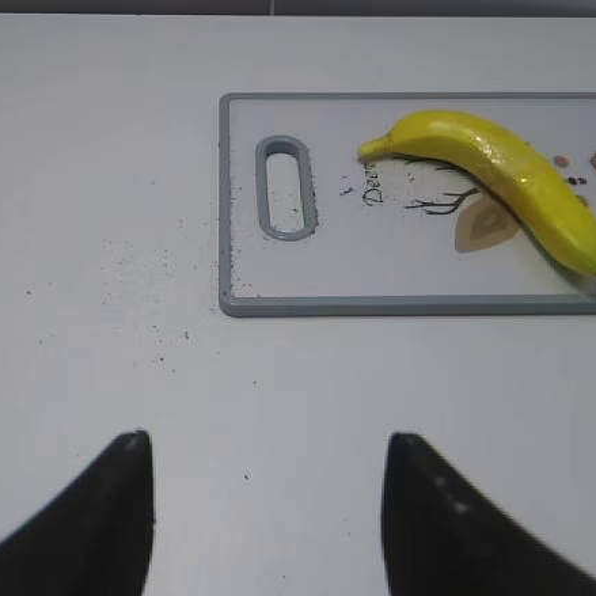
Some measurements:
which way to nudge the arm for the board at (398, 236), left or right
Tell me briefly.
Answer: Right, I think.
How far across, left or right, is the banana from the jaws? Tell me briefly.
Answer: That's 6.0 in right.
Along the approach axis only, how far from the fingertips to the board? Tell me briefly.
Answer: Still 13.6 in.
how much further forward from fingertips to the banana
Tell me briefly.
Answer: 15.0 in more.
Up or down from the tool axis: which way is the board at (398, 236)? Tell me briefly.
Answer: The gripper should go down.
